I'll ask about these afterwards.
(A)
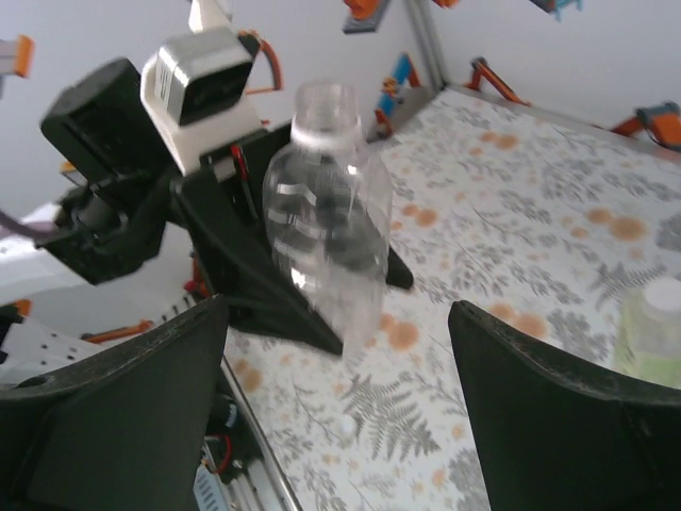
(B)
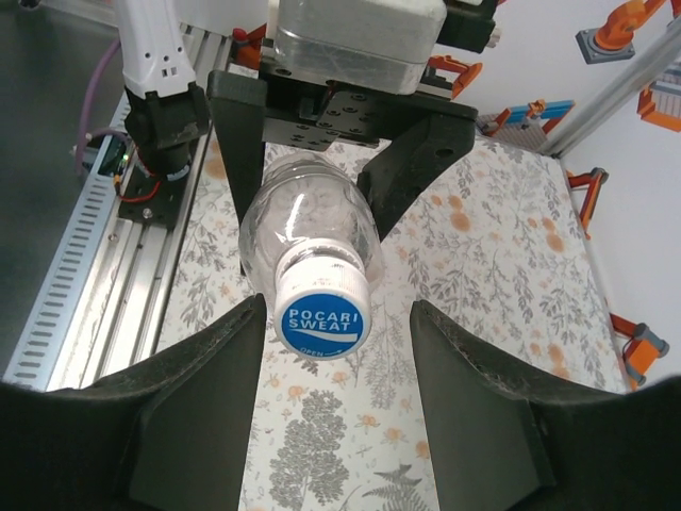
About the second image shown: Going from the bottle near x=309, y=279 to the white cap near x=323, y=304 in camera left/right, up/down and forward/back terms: 0.4 centimeters to the right, 0.7 centimeters down and 0.1 centimeters back.
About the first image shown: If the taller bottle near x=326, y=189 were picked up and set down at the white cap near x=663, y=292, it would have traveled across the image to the right.
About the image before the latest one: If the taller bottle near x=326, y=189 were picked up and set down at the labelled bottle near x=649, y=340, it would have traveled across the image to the right.
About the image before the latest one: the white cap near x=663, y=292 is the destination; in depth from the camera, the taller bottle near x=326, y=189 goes farther
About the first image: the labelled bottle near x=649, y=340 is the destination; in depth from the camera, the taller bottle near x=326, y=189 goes farther
